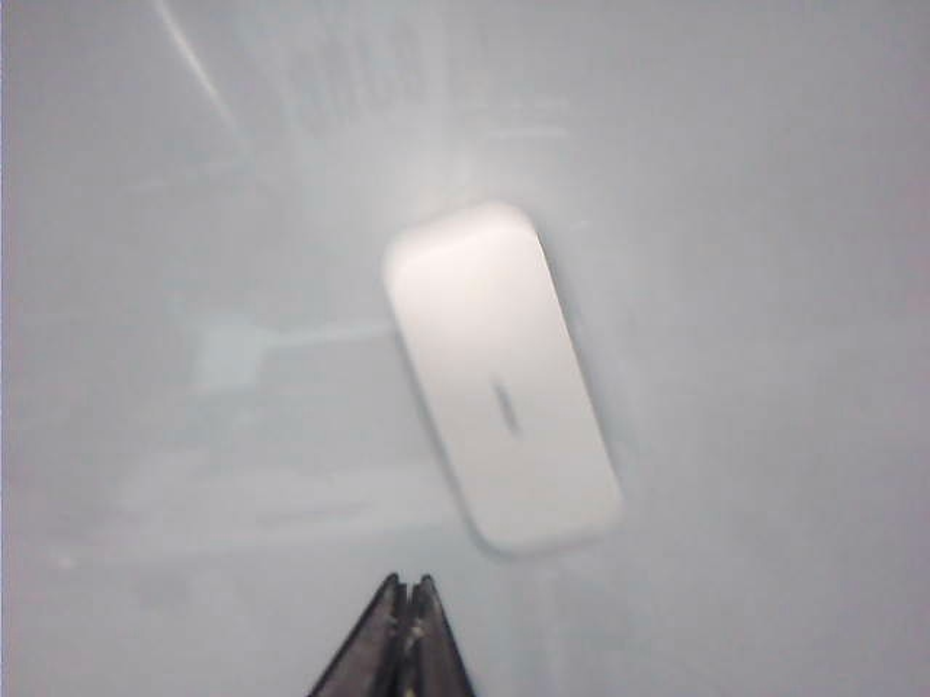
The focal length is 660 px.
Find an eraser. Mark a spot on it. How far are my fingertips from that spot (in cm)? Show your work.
Where the fingertips would meet: pixel (411, 603), depth ~ 9.6 cm
Eraser: pixel (502, 376), depth ~ 26.7 cm
Ahead = object depth - fingertip depth = 26.7 - 9.6 = 17.1 cm
Right of the fingertips ~ 2.1 cm
Down from the fingertips ~ -2.5 cm
Distance = sqrt(ahead**2 + right**2 + down**2) = sqrt(17.1**2 + 2.1**2 + (-2.5)**2) = 17.4 cm
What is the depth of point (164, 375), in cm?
28.0
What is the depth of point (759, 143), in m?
0.238
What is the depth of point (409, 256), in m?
0.257
